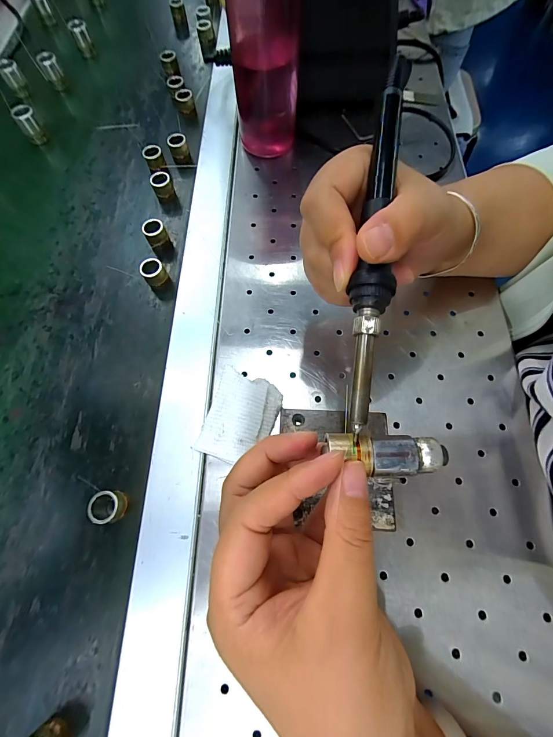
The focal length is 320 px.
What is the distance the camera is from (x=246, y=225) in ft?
1.047

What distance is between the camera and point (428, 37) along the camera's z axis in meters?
0.727

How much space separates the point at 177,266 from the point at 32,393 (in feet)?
0.545

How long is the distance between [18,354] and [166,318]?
0.434 feet

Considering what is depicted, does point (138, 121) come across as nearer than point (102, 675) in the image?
No

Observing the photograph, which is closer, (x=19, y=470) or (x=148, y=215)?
(x=19, y=470)

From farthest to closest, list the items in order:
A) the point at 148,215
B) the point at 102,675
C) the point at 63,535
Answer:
the point at 148,215 → the point at 63,535 → the point at 102,675

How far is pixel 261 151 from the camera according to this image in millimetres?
357

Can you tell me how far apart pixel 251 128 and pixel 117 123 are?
17.8cm

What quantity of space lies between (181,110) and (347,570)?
49.6 cm

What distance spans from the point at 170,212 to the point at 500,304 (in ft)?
1.089

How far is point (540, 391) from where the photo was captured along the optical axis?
0.671 ft

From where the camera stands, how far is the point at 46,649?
0.682 ft

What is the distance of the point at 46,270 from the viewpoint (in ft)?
1.030

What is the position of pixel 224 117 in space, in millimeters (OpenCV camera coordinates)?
(-65, -314, 405)

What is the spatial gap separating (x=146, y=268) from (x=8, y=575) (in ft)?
0.821

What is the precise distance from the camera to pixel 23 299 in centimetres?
30.4

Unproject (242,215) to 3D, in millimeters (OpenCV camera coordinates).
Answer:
(-34, -153, 322)

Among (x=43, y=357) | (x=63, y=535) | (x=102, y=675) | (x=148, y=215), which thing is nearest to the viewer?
(x=102, y=675)

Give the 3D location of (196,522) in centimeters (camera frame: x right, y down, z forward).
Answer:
(-5.6, 10.7, 22.6)

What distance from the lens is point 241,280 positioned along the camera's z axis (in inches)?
11.60

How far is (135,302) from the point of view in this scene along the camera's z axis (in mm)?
298
